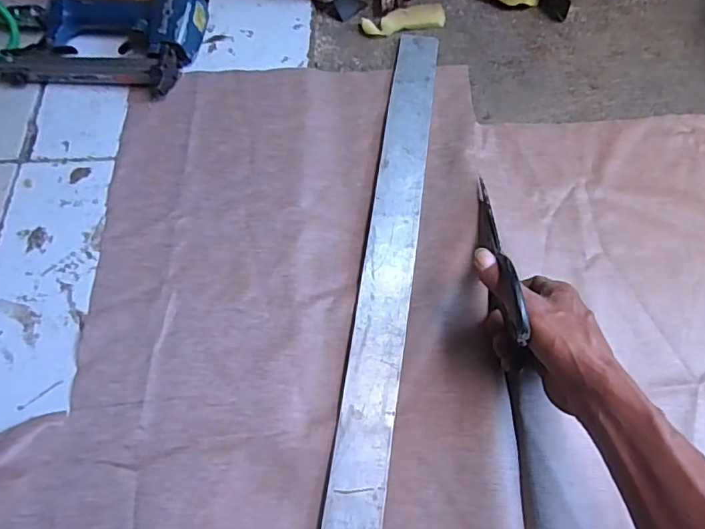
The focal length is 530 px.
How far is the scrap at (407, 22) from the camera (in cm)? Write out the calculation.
Endpoints: (360, 27), (445, 13)
Actual size ≈ 10.7 cm
Size in pixels = √((445 - 360)² + (27 - 13)²) = 86 px
Depth = focal length × actual size / size in pixels = 530 × 10.7 / 86 = 65.9 cm
